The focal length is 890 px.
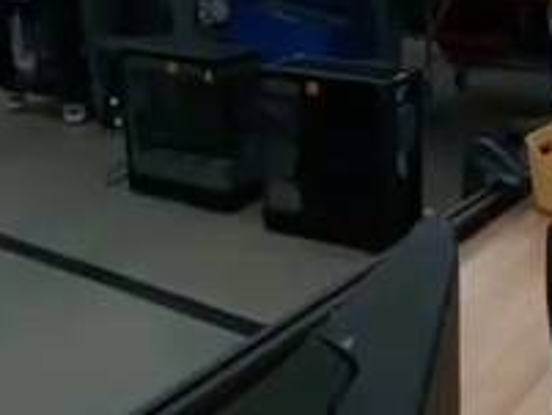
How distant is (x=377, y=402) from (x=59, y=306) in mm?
2514

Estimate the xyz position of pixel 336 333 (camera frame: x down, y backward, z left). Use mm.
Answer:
(10, -77, -5)

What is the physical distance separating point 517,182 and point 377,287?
68.3 cm

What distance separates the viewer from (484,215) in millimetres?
716

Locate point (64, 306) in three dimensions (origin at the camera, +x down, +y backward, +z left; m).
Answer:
(0.251, -2.501, 0.542)

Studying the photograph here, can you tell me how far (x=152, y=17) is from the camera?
3933 mm

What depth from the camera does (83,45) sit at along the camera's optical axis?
4.04 metres

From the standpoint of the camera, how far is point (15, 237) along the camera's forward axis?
2.97 m

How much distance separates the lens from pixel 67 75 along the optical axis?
161.25 inches

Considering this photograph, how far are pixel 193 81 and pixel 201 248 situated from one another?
1.890 ft

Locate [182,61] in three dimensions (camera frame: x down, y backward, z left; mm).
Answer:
(-484, -2990, 300)

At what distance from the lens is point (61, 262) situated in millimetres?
2767

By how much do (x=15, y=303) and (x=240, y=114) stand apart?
2.965 ft

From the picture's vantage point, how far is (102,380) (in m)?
2.15

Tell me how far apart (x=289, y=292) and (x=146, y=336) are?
1.310ft

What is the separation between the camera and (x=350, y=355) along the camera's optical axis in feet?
0.24

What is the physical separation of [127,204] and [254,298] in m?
0.87

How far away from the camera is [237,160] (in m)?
3.01
